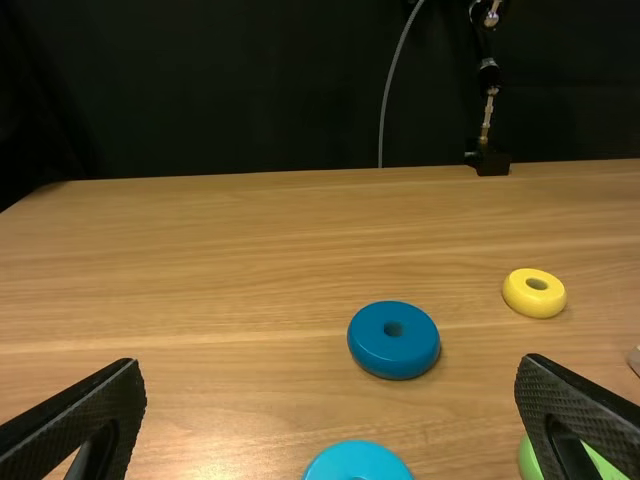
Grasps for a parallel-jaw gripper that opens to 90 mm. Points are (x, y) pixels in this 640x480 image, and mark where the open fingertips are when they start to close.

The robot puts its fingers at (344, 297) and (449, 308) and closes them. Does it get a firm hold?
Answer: No

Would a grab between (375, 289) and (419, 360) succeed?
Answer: No

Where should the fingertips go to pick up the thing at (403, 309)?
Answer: [[334, 337], [452, 353]]

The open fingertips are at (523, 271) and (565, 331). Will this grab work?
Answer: Yes

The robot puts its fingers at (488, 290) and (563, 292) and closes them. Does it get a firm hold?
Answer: Yes

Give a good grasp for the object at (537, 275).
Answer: [[489, 286], [578, 314]]

